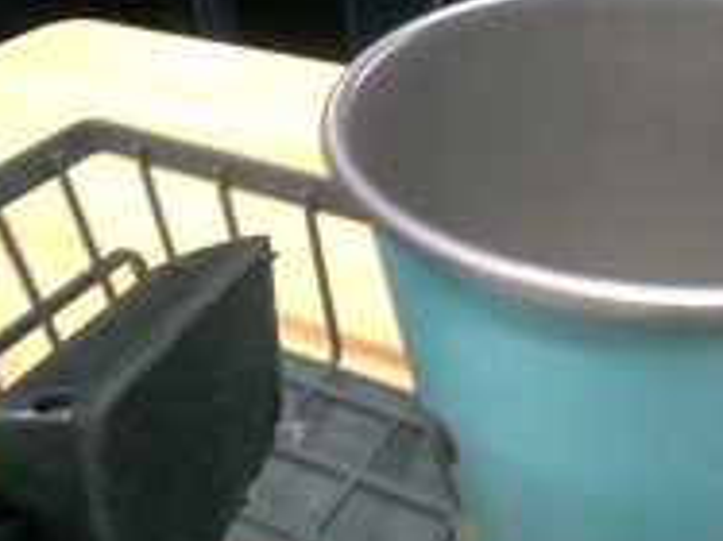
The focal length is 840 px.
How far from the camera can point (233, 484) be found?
0.282 feet

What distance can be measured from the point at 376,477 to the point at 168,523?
0.484ft

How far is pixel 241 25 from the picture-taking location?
165.6 centimetres

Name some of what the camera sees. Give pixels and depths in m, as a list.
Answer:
- teal cup [686,365]: 0.077 m

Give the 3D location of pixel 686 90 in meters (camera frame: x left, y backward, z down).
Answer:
(-0.055, -0.135, -0.031)

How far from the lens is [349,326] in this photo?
31.7 centimetres

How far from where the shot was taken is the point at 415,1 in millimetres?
1475

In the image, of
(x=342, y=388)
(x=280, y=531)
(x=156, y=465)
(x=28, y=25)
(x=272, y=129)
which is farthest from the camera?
(x=28, y=25)

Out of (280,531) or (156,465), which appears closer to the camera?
(156,465)

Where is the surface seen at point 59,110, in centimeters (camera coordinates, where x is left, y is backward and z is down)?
(16.0, -49.9, -8.8)

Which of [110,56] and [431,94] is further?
[110,56]

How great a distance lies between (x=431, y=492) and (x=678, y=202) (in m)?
0.104

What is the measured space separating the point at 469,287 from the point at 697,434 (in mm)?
29

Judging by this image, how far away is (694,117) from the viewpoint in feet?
0.446

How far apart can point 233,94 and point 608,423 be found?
0.431m

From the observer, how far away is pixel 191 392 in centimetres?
7.8

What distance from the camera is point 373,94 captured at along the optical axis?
117 millimetres

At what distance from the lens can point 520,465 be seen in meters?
0.099
